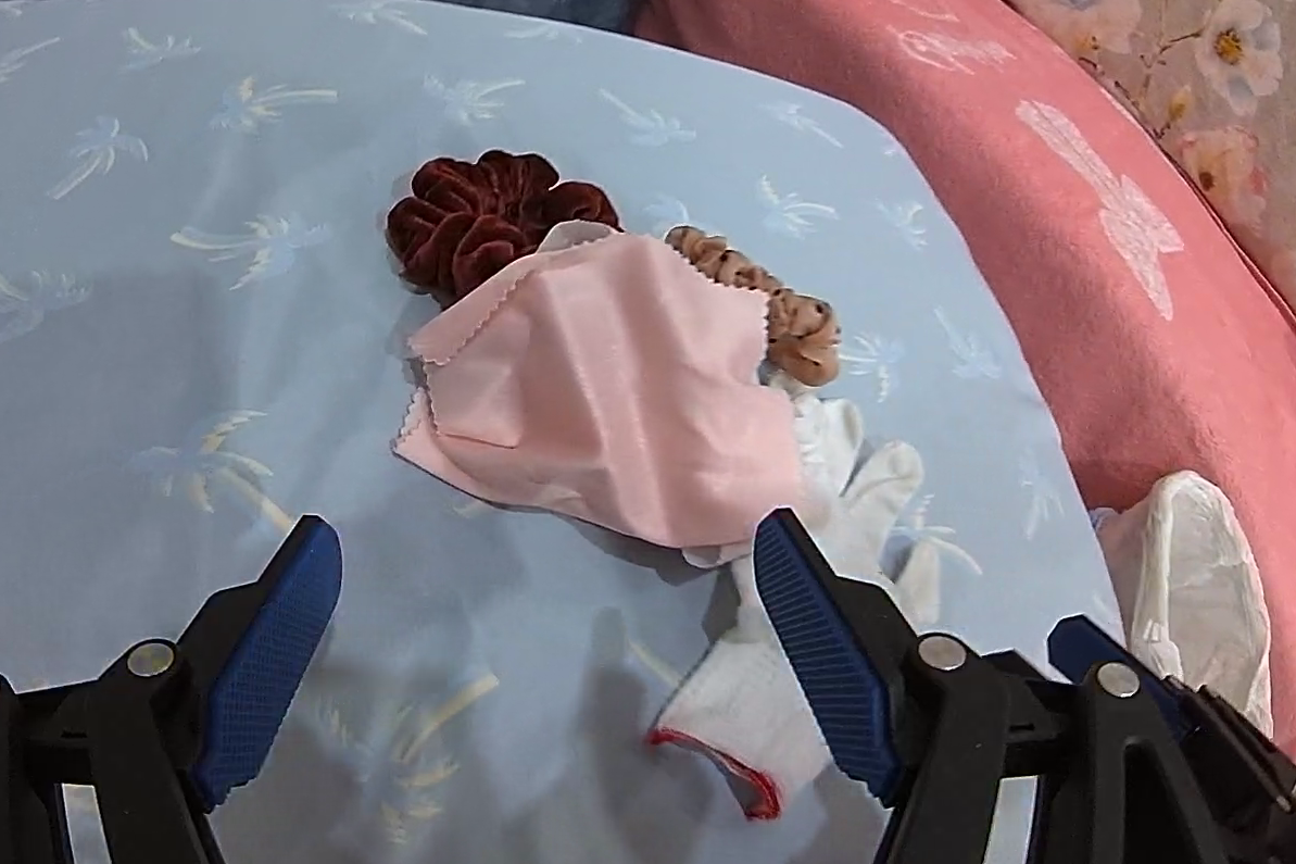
<question>How wide does the hand have to open to take the pink cloth at (591, 385) (millimetres)?</question>
<answer>109</answer>
<question>Which is closer to the camera if you compare the floral sheet at (85, 316) and the pink blanket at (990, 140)?</question>
<answer>floral sheet</answer>
<question>What depth does the camera see the pink cloth at (591, 385) at (millimetres)?</question>
<answer>171</answer>
